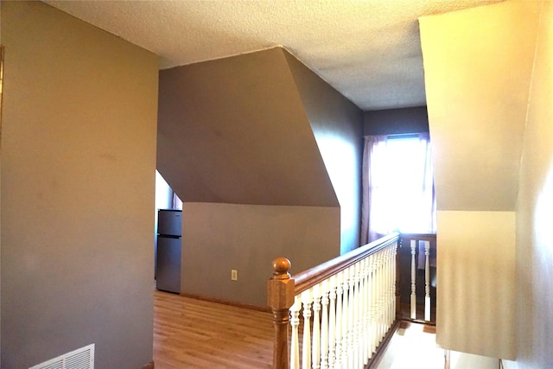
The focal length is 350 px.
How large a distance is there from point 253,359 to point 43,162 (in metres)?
1.99

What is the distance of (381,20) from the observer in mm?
2016

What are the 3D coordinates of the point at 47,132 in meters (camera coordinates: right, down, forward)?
(-1.24, -0.28, 1.89)

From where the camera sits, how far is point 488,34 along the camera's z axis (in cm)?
194

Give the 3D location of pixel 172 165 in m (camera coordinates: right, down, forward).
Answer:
(-1.19, -0.22, 3.98)

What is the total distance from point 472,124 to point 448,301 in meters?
1.47

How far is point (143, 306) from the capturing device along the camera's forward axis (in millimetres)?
2428

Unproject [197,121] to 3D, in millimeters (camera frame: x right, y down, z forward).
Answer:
(-749, -598, 3301)

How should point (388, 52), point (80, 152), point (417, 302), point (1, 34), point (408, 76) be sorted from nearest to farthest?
point (1, 34)
point (80, 152)
point (388, 52)
point (408, 76)
point (417, 302)

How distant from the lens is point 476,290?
276 cm

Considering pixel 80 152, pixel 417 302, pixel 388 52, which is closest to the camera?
pixel 80 152

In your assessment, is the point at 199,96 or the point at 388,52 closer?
the point at 388,52

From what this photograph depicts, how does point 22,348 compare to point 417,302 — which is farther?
point 417,302

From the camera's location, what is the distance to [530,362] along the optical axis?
2059 mm

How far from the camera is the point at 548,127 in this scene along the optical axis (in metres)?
1.70

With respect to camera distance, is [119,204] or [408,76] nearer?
[119,204]

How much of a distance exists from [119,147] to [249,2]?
1214mm

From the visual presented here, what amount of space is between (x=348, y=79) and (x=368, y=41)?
804 millimetres

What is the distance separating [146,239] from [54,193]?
713mm

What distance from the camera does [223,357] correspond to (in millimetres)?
2715

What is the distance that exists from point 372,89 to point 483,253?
172cm

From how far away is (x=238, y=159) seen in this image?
11.5ft

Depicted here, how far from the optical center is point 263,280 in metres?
3.84
